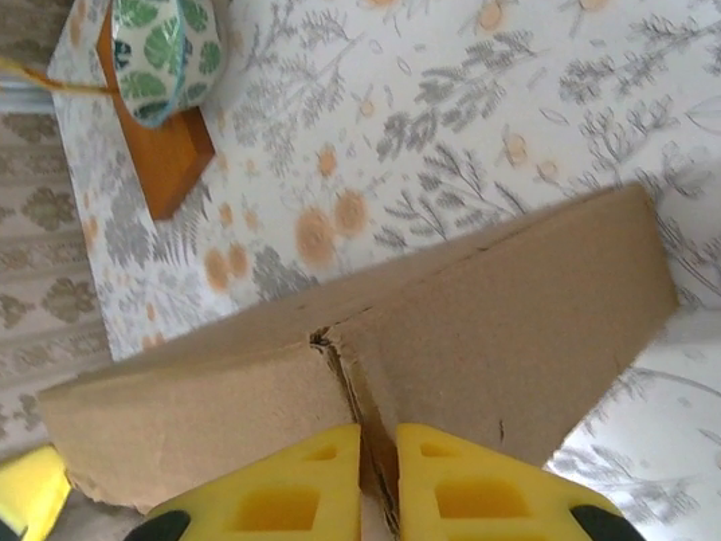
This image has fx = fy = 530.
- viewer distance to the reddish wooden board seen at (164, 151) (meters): 0.462
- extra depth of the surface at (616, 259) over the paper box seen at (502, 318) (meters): 0.046
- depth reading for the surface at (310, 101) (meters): 0.334
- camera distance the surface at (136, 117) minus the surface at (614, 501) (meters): 0.173
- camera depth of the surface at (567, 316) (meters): 0.145
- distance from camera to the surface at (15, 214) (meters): 0.760
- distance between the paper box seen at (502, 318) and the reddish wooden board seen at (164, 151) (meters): 0.413
